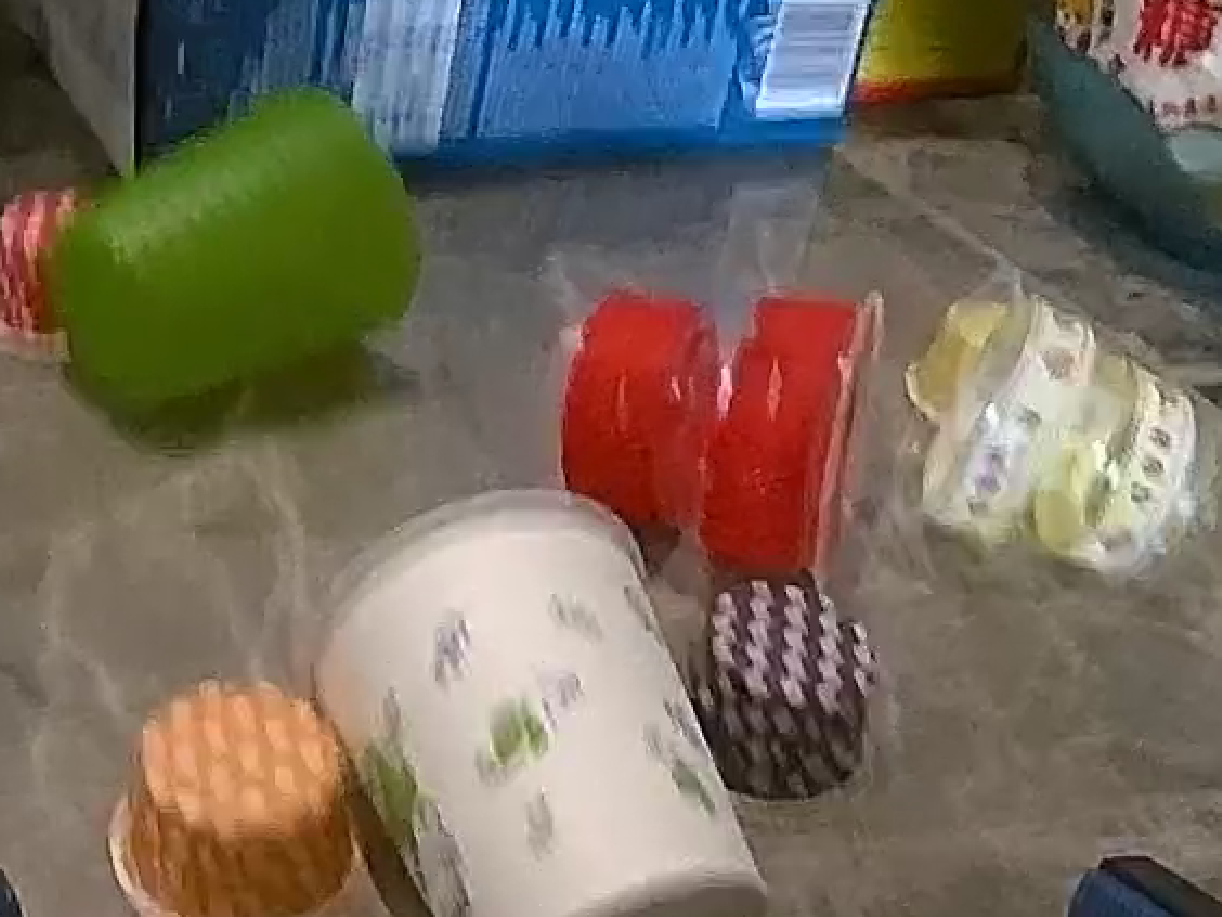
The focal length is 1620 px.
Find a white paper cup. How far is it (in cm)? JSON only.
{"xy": [499, 681], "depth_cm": 27.9}
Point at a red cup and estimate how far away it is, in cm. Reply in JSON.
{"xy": [644, 367], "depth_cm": 38.9}
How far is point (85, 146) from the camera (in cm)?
55.6
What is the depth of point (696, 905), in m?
0.266
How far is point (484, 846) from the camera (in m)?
0.268
